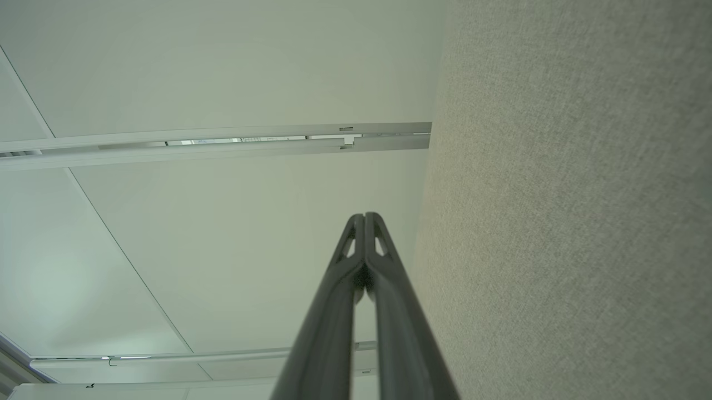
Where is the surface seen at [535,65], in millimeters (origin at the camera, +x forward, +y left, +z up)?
(165, -112, 83)

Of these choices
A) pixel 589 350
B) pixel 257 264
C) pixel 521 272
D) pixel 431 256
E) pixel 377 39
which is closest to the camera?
pixel 589 350

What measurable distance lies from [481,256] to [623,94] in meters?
0.16

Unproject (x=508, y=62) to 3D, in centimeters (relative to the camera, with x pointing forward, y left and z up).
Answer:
(19.2, -11.0, 9.8)

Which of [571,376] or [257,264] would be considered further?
[257,264]

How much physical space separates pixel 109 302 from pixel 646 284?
1.25 metres

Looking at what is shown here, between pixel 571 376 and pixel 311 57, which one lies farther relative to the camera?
pixel 311 57

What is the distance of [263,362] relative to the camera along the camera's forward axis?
109.3cm

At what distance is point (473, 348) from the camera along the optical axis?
0.26 meters

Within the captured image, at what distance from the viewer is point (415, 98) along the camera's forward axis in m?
0.59

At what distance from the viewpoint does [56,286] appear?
0.83 metres

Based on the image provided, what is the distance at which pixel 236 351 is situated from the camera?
3.561ft

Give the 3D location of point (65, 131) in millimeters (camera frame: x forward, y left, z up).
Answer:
(601, 669, 157)

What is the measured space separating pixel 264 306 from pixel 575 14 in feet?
3.34

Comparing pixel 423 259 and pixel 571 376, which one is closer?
pixel 571 376

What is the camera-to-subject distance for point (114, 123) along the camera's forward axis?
23.44 inches

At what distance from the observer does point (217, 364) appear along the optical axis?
1091 mm

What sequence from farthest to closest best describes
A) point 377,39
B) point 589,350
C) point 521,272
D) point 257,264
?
point 257,264
point 377,39
point 521,272
point 589,350

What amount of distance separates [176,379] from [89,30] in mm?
1315

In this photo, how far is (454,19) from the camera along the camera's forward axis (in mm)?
280

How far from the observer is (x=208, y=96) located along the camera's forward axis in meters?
0.57

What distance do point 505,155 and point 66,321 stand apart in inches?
56.78

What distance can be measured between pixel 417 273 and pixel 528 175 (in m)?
0.33
